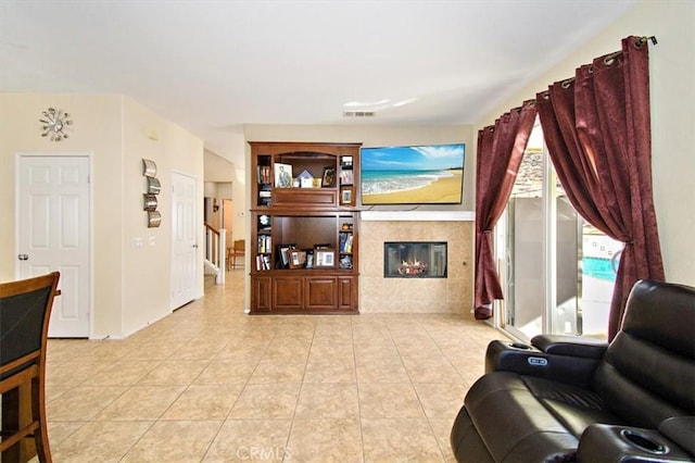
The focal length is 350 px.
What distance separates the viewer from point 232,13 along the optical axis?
8.09ft

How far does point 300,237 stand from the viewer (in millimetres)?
5629

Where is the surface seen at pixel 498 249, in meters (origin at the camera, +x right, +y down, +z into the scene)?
(1.99, 0.24, 4.59)

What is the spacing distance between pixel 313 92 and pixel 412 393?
3.23 m

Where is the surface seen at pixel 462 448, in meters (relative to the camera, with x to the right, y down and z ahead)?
(0.61, 1.15, 1.86)

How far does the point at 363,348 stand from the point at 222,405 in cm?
164

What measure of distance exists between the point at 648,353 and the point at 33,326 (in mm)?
2991

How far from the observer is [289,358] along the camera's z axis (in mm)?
3570

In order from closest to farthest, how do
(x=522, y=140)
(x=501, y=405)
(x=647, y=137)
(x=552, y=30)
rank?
1. (x=501, y=405)
2. (x=647, y=137)
3. (x=552, y=30)
4. (x=522, y=140)

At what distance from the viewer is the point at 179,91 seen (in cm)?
398

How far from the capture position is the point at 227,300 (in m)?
6.22

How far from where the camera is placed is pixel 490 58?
318cm

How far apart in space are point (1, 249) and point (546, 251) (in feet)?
19.7

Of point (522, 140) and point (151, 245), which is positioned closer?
point (522, 140)

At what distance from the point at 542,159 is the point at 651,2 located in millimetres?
1531

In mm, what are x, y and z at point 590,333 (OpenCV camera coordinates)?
(2167, 907, 3121)

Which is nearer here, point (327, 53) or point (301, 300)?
point (327, 53)

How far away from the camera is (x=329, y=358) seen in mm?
3561

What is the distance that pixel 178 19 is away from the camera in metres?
2.53

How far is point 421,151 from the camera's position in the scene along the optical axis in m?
5.21

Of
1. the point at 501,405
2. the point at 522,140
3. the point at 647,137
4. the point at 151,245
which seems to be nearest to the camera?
the point at 501,405

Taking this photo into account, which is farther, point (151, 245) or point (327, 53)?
point (151, 245)

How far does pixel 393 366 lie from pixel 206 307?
3.64m
